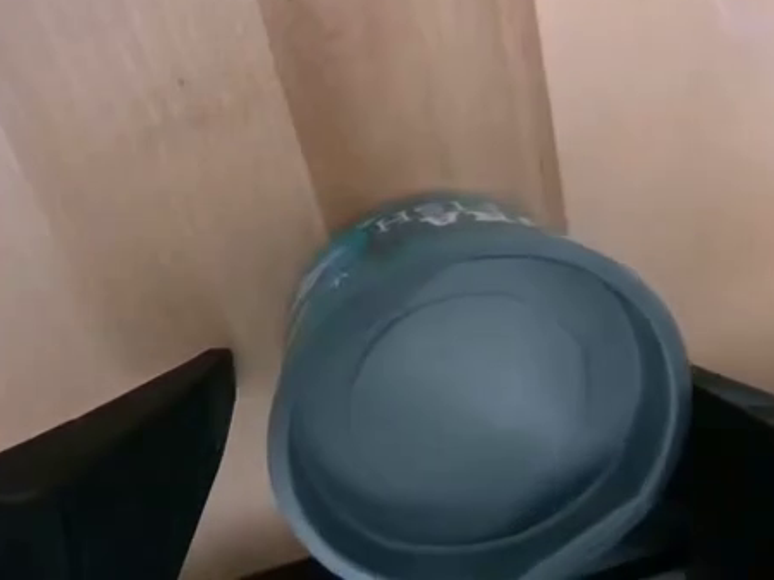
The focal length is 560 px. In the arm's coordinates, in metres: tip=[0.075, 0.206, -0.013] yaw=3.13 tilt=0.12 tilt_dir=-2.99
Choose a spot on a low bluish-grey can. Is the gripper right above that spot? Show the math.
Low bluish-grey can: pixel (477, 415)
Going straight down, the gripper lands at: (440, 369)
Error right in the image ≈ 0.000 m
Error up in the image ≈ 0.006 m, after correcting for the viewing angle (in raw pixels, the point is below the landing spot)
Image right, in the arm's axes = (cos(yaw), sin(yaw)) = (cos(3.13), sin(3.13)) = (-1.000, 0.012)
Image up, in the arm's axes = (-sin(yaw), cos(yaw)) = (-0.012, -1.000)
Move = error right × image right + error up × image up = 0.000 × (-1.000, 0.012) + 0.006 × (-0.012, -1.000) = (0.000, -0.006) m
Goal = tip + move = (0.075, 0.206) + (0.000, -0.006) = (0.075, 0.200) m
Distance to move = √(0.000² + (-0.006)²) = 0.006 m
Lined up (within 0.02 m)? 0.006 < 0.02, so yes
